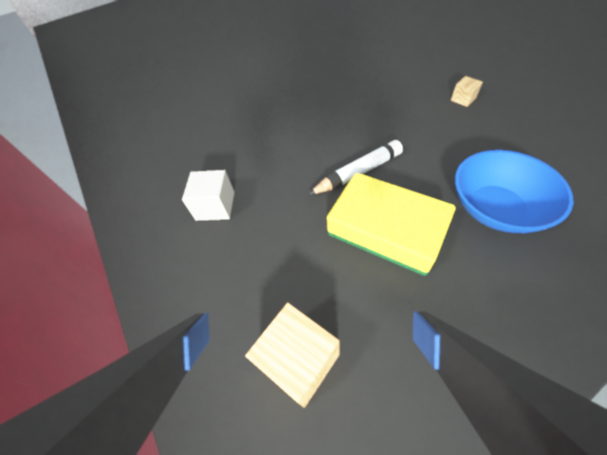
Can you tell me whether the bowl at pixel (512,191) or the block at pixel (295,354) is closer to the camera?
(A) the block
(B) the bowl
(A)
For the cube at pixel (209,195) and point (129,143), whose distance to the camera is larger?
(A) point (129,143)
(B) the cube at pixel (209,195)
(A)
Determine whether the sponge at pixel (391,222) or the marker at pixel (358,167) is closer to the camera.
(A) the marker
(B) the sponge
(B)
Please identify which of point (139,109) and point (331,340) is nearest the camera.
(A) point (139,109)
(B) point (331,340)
(B)
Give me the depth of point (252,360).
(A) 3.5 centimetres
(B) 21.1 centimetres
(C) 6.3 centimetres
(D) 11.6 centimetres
(B)
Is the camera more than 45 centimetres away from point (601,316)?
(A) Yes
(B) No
(B)
